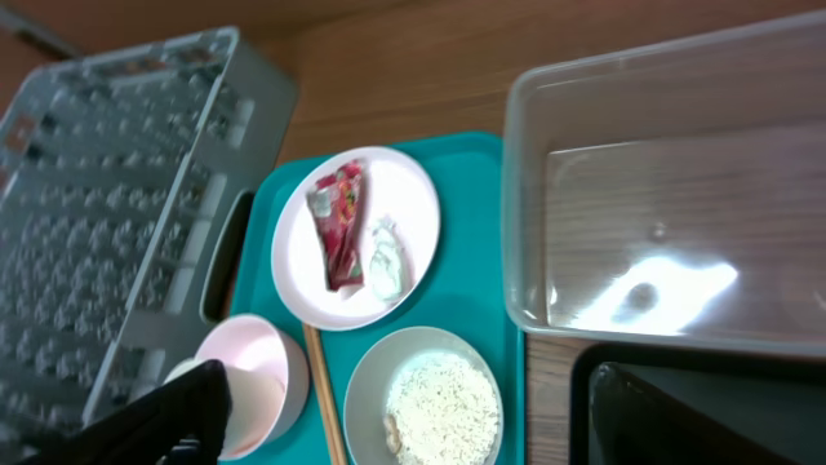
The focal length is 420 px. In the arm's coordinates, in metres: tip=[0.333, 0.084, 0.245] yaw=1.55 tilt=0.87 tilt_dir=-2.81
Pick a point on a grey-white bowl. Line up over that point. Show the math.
Grey-white bowl: at (420, 340)
Going straight down, the gripper lands at: (538, 391)
Gap right in the image ≈ -0.083 m
Gap up in the image ≈ 0.037 m
Image right, in the arm's axes = (cos(yaw), sin(yaw)) = (cos(1.55), sin(1.55)) = (0.021, 1.000)
Image up, in the arm's axes = (-sin(yaw), cos(yaw)) = (-1.000, 0.021)
Move = gap right × image right + gap up × image up = -0.083 × (0.021, 1.000) + 0.037 × (-1.000, 0.021) = (-0.039, -0.082) m
New position = tip + move = (0.333, 0.084) + (-0.039, -0.082) = (0.294, 0.002) m
Length of the move = √((-0.039)² + (-0.082)²) = 0.091 m
Already lined up (within 0.02 m)? 0.091 ≥ 0.02, so no
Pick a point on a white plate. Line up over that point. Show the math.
White plate: at (400, 198)
Going straight down, the gripper lands at: (538, 391)
Gap right in the image ≈ -0.113 m
Gap up in the image ≈ 0.178 m
Image right, in the arm's axes = (cos(yaw), sin(yaw)) = (cos(1.55), sin(1.55)) = (0.021, 1.000)
Image up, in the arm's axes = (-sin(yaw), cos(yaw)) = (-1.000, 0.021)
Move = gap right × image right + gap up × image up = -0.113 × (0.021, 1.000) + 0.178 × (-1.000, 0.021) = (-0.180, -0.109) m
New position = tip + move = (0.333, 0.084) + (-0.180, -0.109) = (0.153, -0.025) m
Length of the move = √((-0.180)² + (-0.109)²) = 0.210 m
Already lined up (within 0.02 m)? 0.210 ≥ 0.02, so no
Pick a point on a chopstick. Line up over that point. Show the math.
Chopstick: at (311, 333)
Going straight down, the gripper lands at: (538, 391)
Gap right in the image ≈ -0.205 m
Gap up in the image ≈ 0.051 m
Image right, in the arm's axes = (cos(yaw), sin(yaw)) = (cos(1.55), sin(1.55)) = (0.021, 1.000)
Image up, in the arm's axes = (-sin(yaw), cos(yaw)) = (-1.000, 0.021)
Move = gap right × image right + gap up × image up = -0.205 × (0.021, 1.000) + 0.051 × (-1.000, 0.021) = (-0.055, -0.204) m
New position = tip + move = (0.333, 0.084) + (-0.055, -0.204) = (0.278, -0.120) m
Length of the move = √((-0.055)² + (-0.204)²) = 0.211 m
Already lined up (within 0.02 m)? 0.211 ≥ 0.02, so no
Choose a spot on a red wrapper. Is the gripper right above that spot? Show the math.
Red wrapper: at (333, 199)
Going straight down, the gripper lands at: (538, 391)
Gap right in the image ≈ -0.184 m
Gap up in the image ≈ 0.184 m
Image right, in the arm's axes = (cos(yaw), sin(yaw)) = (cos(1.55), sin(1.55)) = (0.021, 1.000)
Image up, in the arm's axes = (-sin(yaw), cos(yaw)) = (-1.000, 0.021)
Move = gap right × image right + gap up × image up = -0.184 × (0.021, 1.000) + 0.184 × (-1.000, 0.021) = (-0.188, -0.180) m
New position = tip + move = (0.333, 0.084) + (-0.188, -0.180) = (0.145, -0.096) m
Length of the move = √((-0.188)² + (-0.180)²) = 0.260 m
Lined up (within 0.02 m)? 0.260 ≥ 0.02, so no
